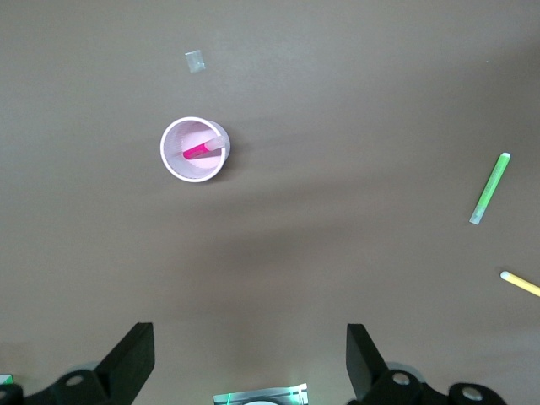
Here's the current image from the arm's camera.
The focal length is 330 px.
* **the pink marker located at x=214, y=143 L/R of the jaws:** left
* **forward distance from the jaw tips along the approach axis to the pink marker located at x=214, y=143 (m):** 0.296
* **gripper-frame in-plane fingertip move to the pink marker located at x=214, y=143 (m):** 0.070 to the left and 0.122 up
